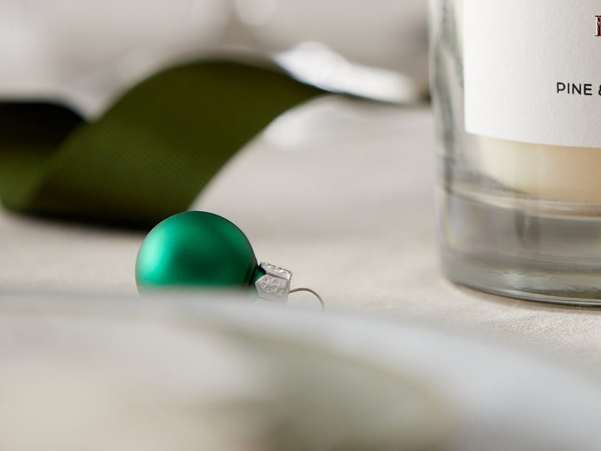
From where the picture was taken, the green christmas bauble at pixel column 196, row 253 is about 41.3cm away.
